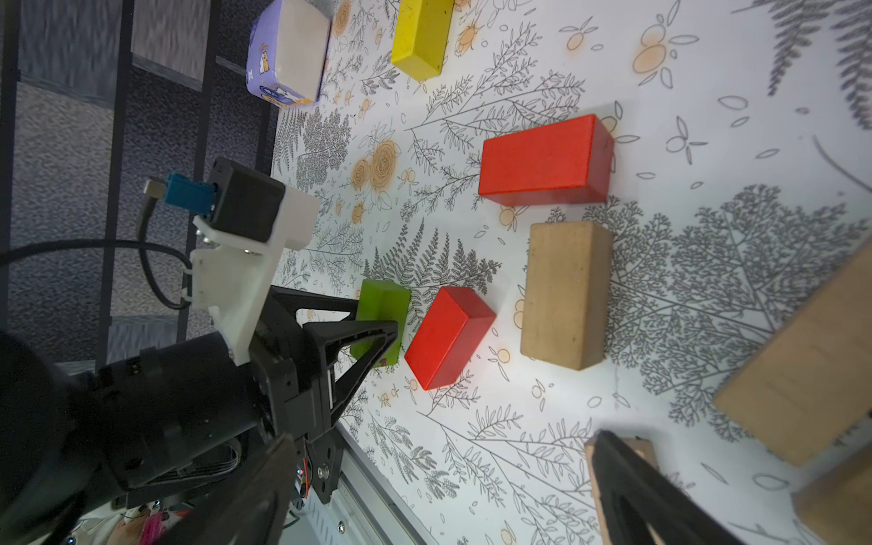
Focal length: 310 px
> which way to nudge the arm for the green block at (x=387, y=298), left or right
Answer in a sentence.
To bring the tool in line with the green block at (x=387, y=298), nudge it left.
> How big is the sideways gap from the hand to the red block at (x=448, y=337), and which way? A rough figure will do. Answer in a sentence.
Lining my fingers up with the red block at (x=448, y=337) takes a sideways move of 3 mm right.
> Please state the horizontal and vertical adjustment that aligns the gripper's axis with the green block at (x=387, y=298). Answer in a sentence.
The alignment correction needed for the green block at (x=387, y=298) in the end effector's frame is 42 mm left and 32 mm down.
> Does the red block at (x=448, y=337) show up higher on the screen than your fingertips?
Yes.
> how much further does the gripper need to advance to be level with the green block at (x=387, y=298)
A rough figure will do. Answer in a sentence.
Projected onto the approach axis, the distance from the fingertips to the green block at (x=387, y=298) comes to 139 mm.
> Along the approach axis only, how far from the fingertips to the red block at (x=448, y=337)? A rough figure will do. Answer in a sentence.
Along the tool axis, the red block at (x=448, y=337) sits beyond the tool tip by 84 mm.
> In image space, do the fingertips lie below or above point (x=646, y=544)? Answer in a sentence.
In the picture, the fingertips are above point (x=646, y=544).
